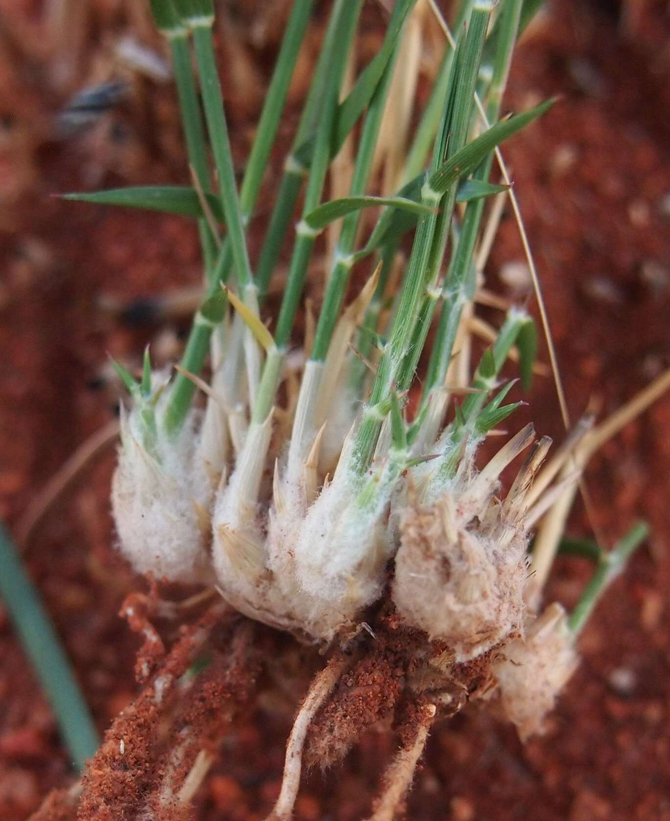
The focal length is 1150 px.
Query: I want to know how far the green grass blade at pixel <222, 145> is from the camera. No need to be exact.
Result: 9 centimeters.
